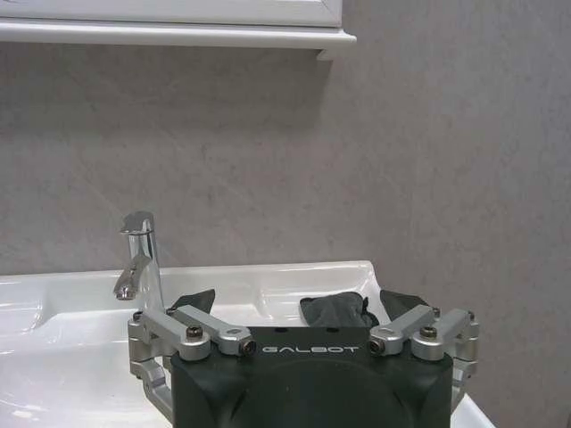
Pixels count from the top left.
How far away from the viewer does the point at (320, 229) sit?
66.6 centimeters.
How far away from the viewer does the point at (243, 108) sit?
59.3 centimeters.
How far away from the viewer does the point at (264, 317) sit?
61.5 centimeters.
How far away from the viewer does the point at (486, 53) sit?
61.7 centimeters.
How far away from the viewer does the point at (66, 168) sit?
58.6 centimeters.
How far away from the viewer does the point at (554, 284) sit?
75.7 centimeters.
